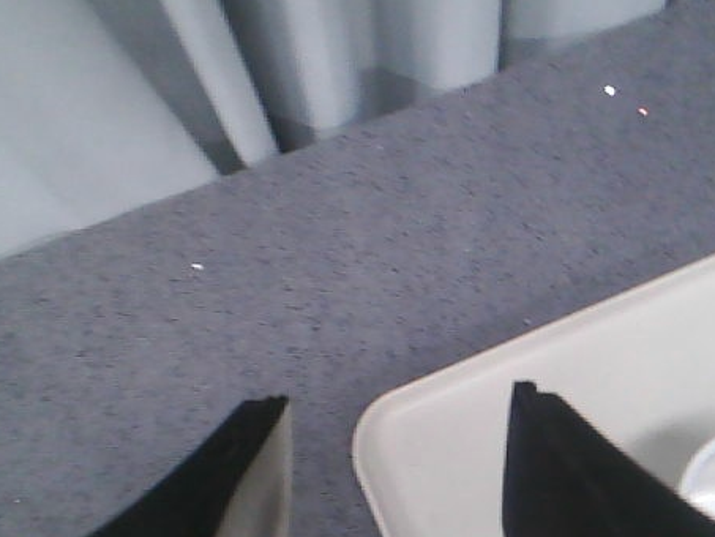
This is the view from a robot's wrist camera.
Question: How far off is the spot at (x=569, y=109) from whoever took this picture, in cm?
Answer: ~52.5 cm

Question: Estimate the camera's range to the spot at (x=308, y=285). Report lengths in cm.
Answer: ~47.6 cm

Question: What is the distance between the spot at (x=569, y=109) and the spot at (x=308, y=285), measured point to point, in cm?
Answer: ~21.7 cm

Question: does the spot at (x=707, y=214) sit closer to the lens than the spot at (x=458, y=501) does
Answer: No

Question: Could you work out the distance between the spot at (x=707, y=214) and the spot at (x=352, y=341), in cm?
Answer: ~23.5 cm

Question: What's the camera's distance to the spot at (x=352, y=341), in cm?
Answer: ~45.4 cm

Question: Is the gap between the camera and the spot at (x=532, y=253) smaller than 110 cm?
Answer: Yes

